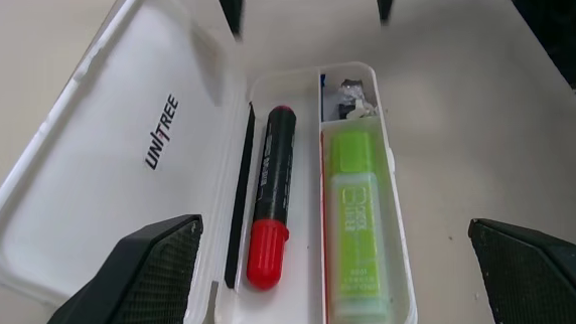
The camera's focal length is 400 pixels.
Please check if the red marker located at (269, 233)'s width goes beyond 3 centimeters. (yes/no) No.
